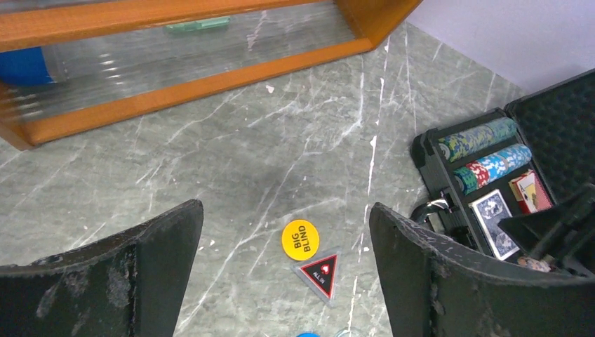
**Question:** camera to the triangular marker distance pls
Round it.
**Answer:** The camera is 15 in from the triangular marker.

**Question:** Can you estimate how wide the yellow button actually is? Round it.
**Answer:** Best guess: 2 in.

**Question:** Which is closer to the camera if you compare the blue-backed card deck at pixel 490,208 and the yellow button?
**Answer:** The yellow button is closest.

